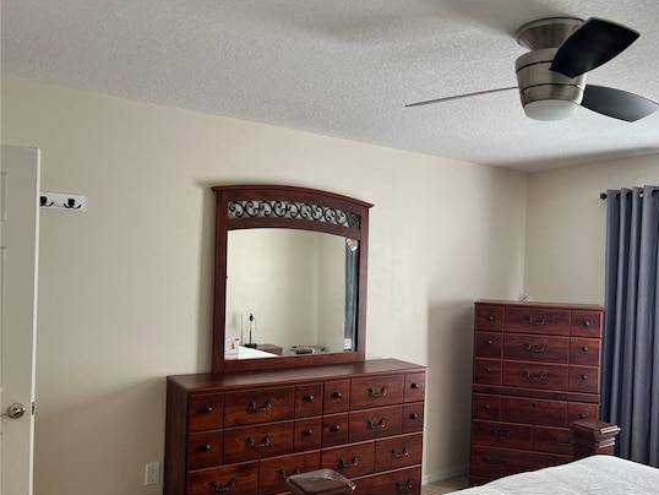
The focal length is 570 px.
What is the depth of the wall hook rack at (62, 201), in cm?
291.0
